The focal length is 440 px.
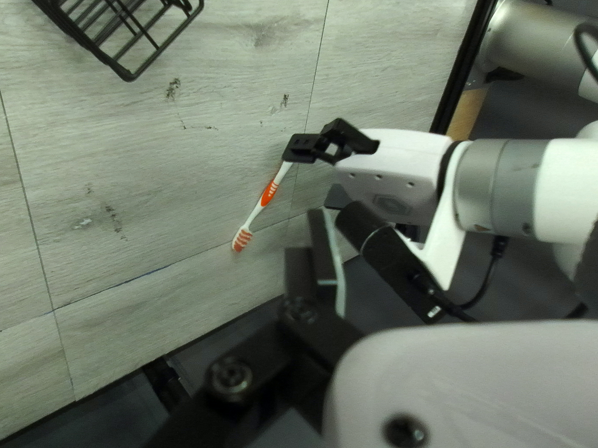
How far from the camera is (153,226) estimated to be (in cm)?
45.6

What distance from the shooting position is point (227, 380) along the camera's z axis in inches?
3.73

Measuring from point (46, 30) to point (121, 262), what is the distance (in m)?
0.23

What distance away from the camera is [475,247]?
915mm

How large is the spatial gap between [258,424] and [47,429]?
62.6cm

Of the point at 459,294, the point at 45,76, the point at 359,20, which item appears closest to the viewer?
the point at 45,76

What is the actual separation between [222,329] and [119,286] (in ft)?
1.01

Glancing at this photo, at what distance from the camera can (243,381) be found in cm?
9.4

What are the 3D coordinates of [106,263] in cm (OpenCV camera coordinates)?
(-19.2, 4.0, 44.1)

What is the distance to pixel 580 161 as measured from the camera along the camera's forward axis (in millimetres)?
314

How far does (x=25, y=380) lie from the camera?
453 millimetres

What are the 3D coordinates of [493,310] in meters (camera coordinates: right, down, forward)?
(0.340, 0.152, 0.805)

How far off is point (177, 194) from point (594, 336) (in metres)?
0.41

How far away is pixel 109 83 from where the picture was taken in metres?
0.34

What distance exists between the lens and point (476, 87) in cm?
76.0

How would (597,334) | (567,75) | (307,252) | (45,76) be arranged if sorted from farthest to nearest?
1. (567,75)
2. (45,76)
3. (307,252)
4. (597,334)

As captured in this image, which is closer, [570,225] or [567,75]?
[570,225]

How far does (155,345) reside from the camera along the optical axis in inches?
22.34

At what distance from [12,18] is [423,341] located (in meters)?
0.33

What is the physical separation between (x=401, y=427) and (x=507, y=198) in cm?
30.4

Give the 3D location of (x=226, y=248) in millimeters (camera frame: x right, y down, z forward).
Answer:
(-91, 31, 556)

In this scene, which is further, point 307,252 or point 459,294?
point 459,294

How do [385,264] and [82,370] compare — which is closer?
[385,264]
